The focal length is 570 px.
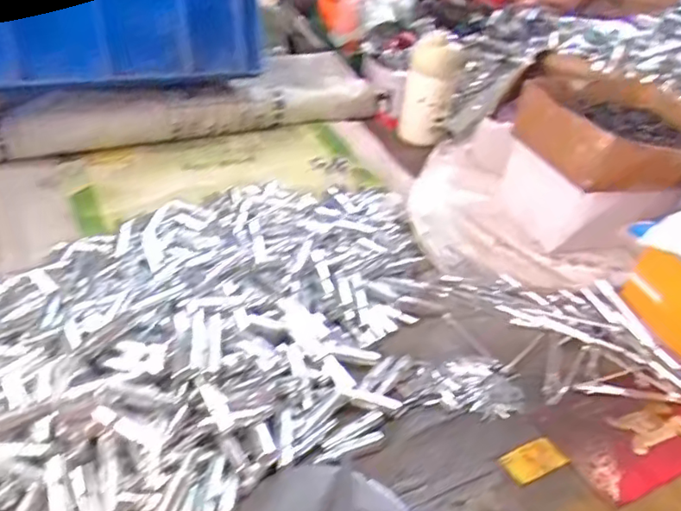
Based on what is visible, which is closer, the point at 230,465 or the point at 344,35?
the point at 230,465

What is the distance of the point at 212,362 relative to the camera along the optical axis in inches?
15.15

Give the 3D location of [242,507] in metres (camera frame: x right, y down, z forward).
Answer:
(-0.061, 0.155, 0.351)

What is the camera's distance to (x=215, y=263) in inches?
18.82

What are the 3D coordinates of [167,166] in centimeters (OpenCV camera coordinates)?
(-21.2, -10.9, 69.7)

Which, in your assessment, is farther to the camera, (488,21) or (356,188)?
(488,21)

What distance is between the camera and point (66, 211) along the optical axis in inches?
23.80

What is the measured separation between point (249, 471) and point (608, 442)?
26.9 cm

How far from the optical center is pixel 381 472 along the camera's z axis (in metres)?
0.39

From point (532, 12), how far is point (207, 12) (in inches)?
31.30

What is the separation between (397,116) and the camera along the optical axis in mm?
833

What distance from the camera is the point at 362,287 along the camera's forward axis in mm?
517

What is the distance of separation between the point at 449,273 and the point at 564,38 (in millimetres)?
697

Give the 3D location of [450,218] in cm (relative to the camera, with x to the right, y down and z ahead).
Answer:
(12.5, -4.1, 64.7)

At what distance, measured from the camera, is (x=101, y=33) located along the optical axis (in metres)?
0.63

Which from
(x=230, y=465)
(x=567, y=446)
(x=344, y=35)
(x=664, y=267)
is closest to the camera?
(x=230, y=465)

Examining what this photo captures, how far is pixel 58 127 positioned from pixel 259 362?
455 mm

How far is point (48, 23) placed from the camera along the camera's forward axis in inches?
24.10

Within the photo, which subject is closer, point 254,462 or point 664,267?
point 254,462

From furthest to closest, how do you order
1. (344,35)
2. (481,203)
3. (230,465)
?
(344,35) → (481,203) → (230,465)

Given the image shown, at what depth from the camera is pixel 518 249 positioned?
0.64 meters

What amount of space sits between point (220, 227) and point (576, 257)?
0.38 m
